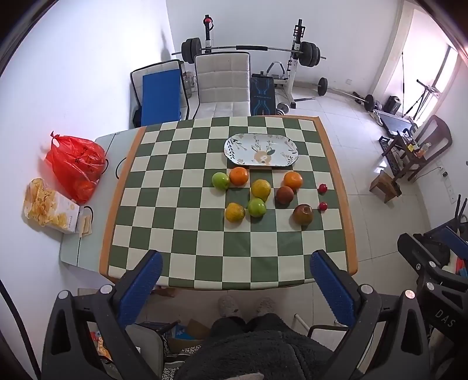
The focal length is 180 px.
Q: Claim one: the bare plate at <234, 152> is longer than the cloth at <187, 222>. Claim two: the bare plate at <234, 152> is shorter than the cloth at <187, 222>. Which one can be accepted, claim two or claim one?
A: Claim two.
Q: If a list named the bare plate at <234, 152> as the bulky one and the cloth at <187, 222> as the compact one, would the list contain an error?
A: Yes.
